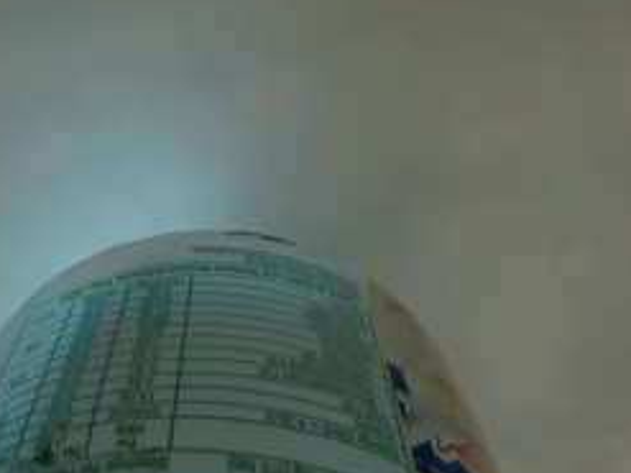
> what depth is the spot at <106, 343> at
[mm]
About 81 mm
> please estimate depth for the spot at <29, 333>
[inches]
About 3.5 in
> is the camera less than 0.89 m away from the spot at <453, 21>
Yes
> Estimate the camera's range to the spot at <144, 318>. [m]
About 0.084 m
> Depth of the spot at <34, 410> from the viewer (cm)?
About 7.5 cm
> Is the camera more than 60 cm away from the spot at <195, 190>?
No
